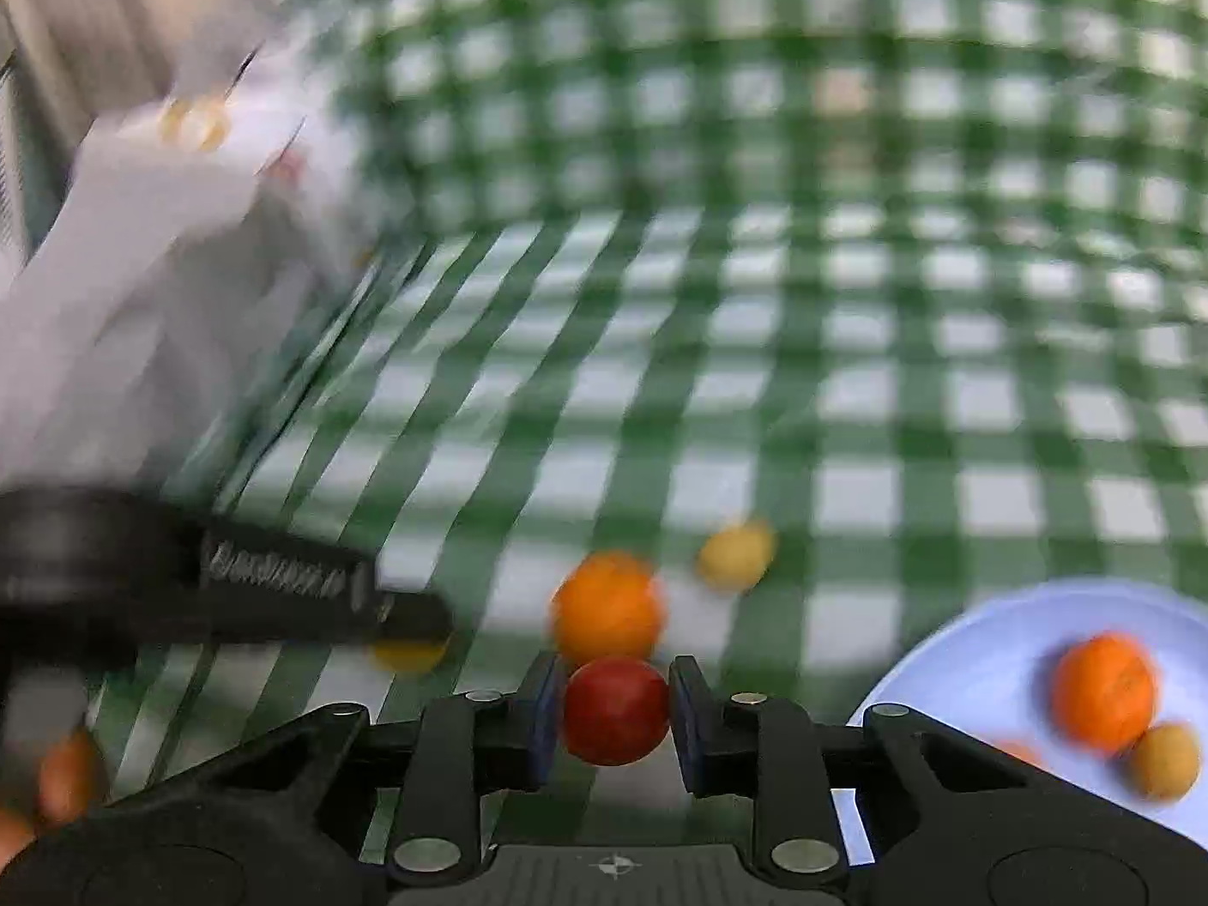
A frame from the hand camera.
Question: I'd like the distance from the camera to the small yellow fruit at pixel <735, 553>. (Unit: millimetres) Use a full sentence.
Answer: The camera is separated from the small yellow fruit at pixel <735, 553> by 222 millimetres.

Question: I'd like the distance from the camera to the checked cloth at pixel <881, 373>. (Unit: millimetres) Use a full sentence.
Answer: The camera is separated from the checked cloth at pixel <881, 373> by 275 millimetres.

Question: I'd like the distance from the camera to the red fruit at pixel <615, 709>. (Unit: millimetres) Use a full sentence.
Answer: The camera is separated from the red fruit at pixel <615, 709> by 126 millimetres.

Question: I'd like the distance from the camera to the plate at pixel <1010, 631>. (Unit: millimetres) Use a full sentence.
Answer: The camera is separated from the plate at pixel <1010, 631> by 171 millimetres.

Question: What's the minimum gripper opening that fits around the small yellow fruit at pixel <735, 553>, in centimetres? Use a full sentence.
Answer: To fit around the small yellow fruit at pixel <735, 553>, the fingers should spread 3.1 centimetres.

